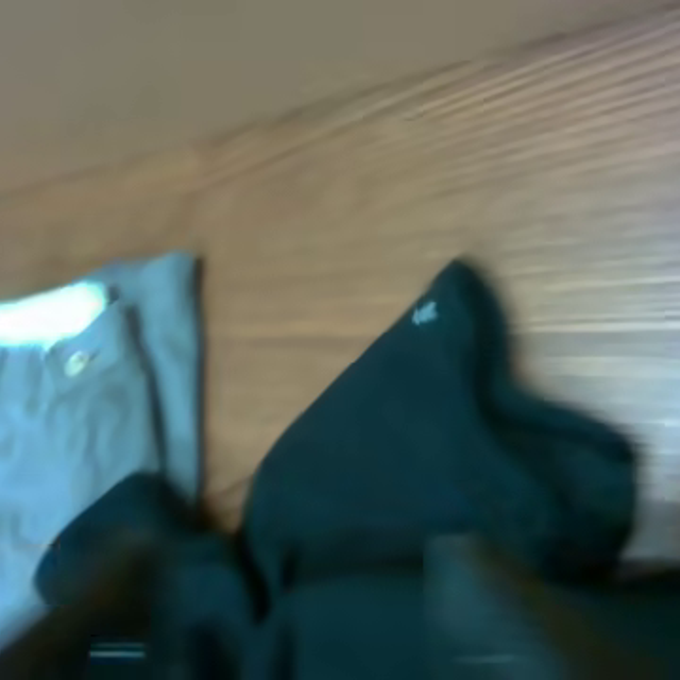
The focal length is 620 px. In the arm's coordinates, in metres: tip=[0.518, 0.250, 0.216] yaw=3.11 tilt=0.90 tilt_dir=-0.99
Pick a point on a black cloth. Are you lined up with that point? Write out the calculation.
Black cloth: pixel (425, 456)
Going straight down, the gripper lands at: (591, 526)
Offset right in the image ≈ -0.072 m
Offset up in the image ≈ 0.033 m
Image right, in the arm's axes = (cos(yaw), sin(yaw)) = (cos(3.11), sin(3.11)) = (-1.000, 0.032)
Image up, in the arm's axes = (-sin(yaw), cos(yaw)) = (-0.032, -1.000)
Move = offset right × image right + offset up × image up = -0.072 × (-1.000, 0.032) + 0.033 × (-0.032, -1.000) = (0.071, -0.035) m
Target = tip + move = (0.518, 0.250) + (0.071, -0.035) = (0.589, 0.215) m
Length of the move = √(0.071² + (-0.035)²) = 0.079 m
Lined up (within 0.02 m)? 0.079 ≥ 0.02, so no
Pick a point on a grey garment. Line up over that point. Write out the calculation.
Grey garment: pixel (34, 424)
Going straight down, the gripper lands at: (591, 526)
Offset right in the image ≈ -0.360 m
Offset up in the image ≈ 0.065 m
Image right, in the arm's axes = (cos(yaw), sin(yaw)) = (cos(3.11), sin(3.11)) = (-1.000, 0.032)
Image up, in the arm's axes = (-sin(yaw), cos(yaw)) = (-0.032, -1.000)
Move = offset right × image right + offset up × image up = -0.360 × (-1.000, 0.032) + 0.065 × (-0.032, -1.000) = (0.358, -0.077) m
Target = tip + move = (0.518, 0.250) + (0.358, -0.077) = (0.876, 0.173) m
Length of the move = √(0.358² + (-0.077)²) = 0.366 m
Lined up already (within 0.02 m)? 0.366 ≥ 0.02, so no
